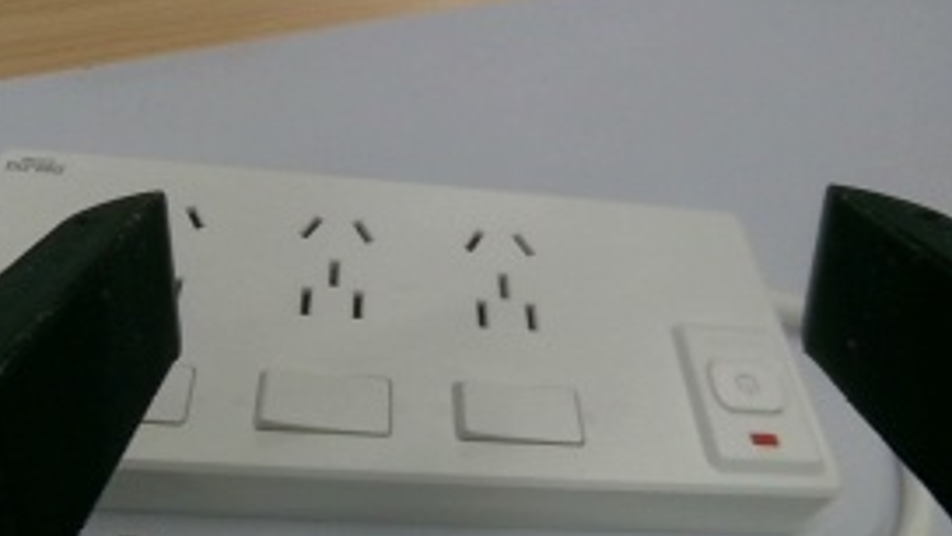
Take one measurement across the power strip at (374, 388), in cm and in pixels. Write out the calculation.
True span ~ 8.7 cm
Edge pixels: (363, 515), (393, 183)
Apparent span = sqrt((393 - 363)**2 + (515 - 183)**2) = 333 px
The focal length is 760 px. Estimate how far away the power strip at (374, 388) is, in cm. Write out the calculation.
Depth = focal length * true span / apparent span = 760 * 8.7 / 333 = 19.9 cm
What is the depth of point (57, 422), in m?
0.07
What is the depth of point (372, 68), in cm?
28.9
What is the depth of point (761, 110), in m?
0.31
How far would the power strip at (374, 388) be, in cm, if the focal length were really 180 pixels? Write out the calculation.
Depth = focal length * true span / apparent span = 180 * 8.7 / 333 = 4.7 cm
